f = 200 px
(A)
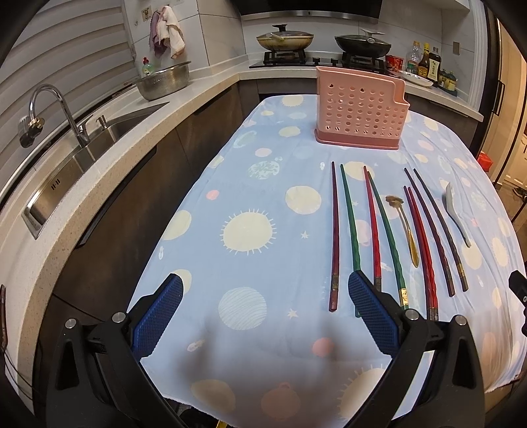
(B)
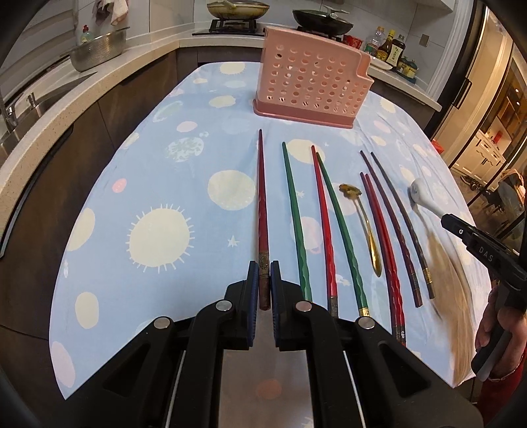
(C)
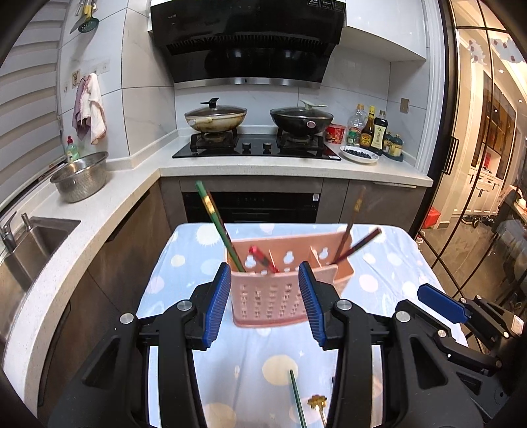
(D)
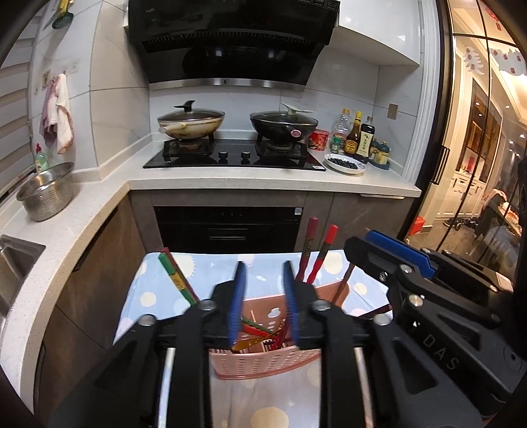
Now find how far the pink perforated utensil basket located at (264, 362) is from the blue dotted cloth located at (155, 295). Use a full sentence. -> The straight-line distance between the blue dotted cloth located at (155, 295) and the pink perforated utensil basket located at (264, 362) is 10.1 inches.
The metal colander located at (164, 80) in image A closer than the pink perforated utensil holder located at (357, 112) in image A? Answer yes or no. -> no
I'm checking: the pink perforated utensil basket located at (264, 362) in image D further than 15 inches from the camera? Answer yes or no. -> no
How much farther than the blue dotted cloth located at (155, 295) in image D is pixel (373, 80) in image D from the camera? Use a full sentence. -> Compared with the blue dotted cloth located at (155, 295) in image D, pixel (373, 80) in image D is farther from the lens by 26.6 inches.
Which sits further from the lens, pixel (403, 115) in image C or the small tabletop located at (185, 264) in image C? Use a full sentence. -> Comparing how far the small tabletop located at (185, 264) in image C and pixel (403, 115) in image C are from the camera, the farther is pixel (403, 115) in image C.
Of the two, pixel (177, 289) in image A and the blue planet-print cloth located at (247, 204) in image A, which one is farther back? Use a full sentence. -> Comparing pixel (177, 289) in image A with the blue planet-print cloth located at (247, 204) in image A, the object at greater depth is the blue planet-print cloth located at (247, 204) in image A.
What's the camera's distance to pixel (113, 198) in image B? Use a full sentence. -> The image puts pixel (113, 198) in image B at a depth of 7.1 inches.
